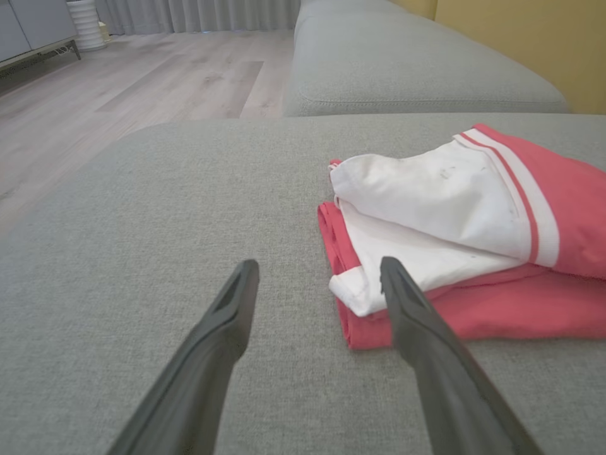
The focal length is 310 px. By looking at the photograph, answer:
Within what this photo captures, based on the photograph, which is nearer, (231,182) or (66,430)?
(66,430)

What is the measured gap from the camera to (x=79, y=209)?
0.898ft

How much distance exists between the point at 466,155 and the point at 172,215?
0.216m

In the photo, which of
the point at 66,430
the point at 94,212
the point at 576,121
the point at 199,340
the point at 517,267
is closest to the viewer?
the point at 199,340

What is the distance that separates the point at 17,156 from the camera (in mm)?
1205

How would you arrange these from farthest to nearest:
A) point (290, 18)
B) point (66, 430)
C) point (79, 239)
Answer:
1. point (290, 18)
2. point (79, 239)
3. point (66, 430)

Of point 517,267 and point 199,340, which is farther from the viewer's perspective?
point 517,267

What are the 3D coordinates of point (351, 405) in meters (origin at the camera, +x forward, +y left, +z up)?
(0.138, -0.023, -0.083)

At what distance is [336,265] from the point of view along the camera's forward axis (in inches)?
7.26

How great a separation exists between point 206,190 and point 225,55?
250.6cm

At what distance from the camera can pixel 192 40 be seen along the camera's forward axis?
2.910 meters

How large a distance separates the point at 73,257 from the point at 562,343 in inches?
12.24

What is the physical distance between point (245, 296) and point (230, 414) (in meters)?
0.084

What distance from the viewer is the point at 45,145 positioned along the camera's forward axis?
1267 mm

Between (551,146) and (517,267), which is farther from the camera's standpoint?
(551,146)

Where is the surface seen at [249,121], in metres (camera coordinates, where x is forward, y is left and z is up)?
(0.411, 0.069, 0.138)

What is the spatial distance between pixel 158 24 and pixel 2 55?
177.1cm

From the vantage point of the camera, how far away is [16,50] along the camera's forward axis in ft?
6.345

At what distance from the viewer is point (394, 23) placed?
1.003 metres

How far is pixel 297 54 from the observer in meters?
0.907

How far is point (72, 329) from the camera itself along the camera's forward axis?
0.177m

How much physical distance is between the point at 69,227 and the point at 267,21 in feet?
11.821

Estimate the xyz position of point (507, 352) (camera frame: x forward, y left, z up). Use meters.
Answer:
(0.148, -0.105, -0.064)
